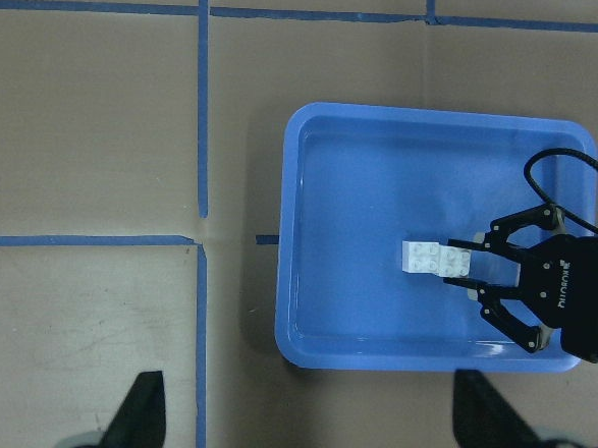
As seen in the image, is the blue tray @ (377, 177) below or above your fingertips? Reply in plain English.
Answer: The blue tray @ (377, 177) appears above the fingertips in the image.
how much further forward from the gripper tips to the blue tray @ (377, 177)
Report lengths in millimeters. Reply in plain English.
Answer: Measured along the approach axis, the fingertips are short of the blue tray @ (377, 177) by 356 millimeters.
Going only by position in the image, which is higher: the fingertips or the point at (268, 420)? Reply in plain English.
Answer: In the image, the fingertips appear higher than the point at (268, 420).
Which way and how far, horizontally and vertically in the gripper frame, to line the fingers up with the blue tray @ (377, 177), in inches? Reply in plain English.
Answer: The alignment correction needed for the blue tray @ (377, 177) in the gripper's frame is 3.8 inches right and 1.9 inches up.
